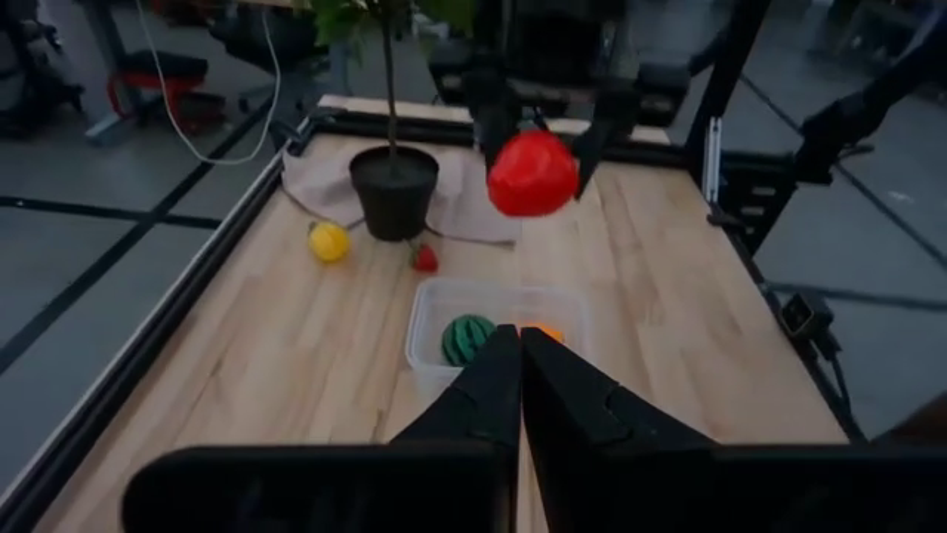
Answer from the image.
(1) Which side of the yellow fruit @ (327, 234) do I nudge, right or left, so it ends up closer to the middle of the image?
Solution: left
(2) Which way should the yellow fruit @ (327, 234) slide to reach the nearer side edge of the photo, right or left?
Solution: left
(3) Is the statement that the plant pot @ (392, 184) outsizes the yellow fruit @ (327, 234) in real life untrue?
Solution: no
